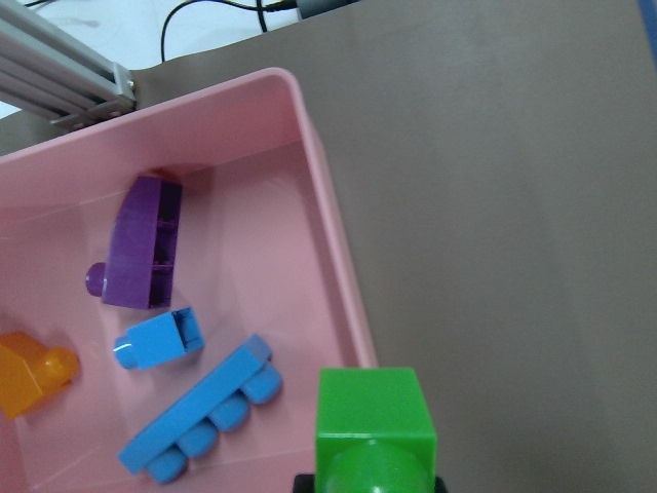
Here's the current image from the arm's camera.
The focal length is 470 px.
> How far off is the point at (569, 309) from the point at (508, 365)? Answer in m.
They're about 0.054 meters apart.
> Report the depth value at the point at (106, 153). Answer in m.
0.300 meters.
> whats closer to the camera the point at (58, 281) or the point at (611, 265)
That's the point at (611, 265).
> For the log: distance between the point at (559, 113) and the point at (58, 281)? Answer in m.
Estimated: 0.399 meters.
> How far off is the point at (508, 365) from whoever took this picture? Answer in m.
I'd say 0.317 meters.
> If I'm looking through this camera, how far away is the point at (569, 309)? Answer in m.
It's roughly 0.312 meters from the lens.
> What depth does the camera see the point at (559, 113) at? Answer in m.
The depth is 0.317 meters.
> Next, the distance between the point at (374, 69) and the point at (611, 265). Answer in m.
0.209 meters
